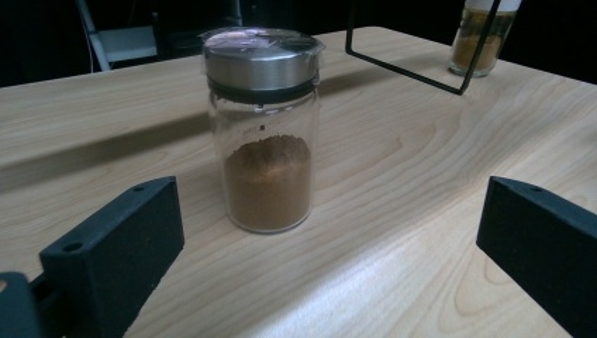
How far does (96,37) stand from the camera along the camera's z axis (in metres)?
1.64

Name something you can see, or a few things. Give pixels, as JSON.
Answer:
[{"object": "jar", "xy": [261, 130]}]

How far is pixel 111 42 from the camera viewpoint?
1668mm

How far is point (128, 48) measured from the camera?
1701 millimetres
